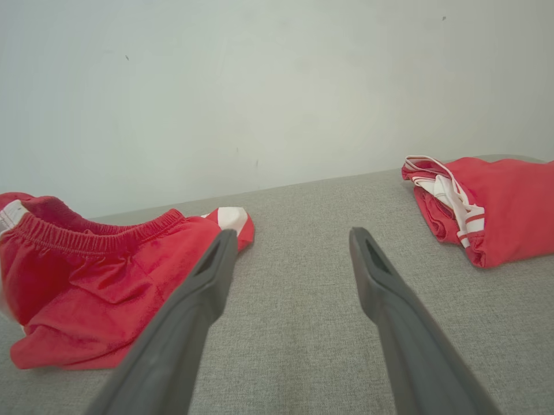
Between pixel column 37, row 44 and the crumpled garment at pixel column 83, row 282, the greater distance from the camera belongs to pixel column 37, row 44.
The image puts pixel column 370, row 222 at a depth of 30.2 centimeters.
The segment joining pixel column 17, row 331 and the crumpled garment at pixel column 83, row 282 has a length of 10.7 centimeters.
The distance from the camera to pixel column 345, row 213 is 32.9 centimeters.
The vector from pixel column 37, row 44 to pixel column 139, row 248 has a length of 55.7 centimeters.
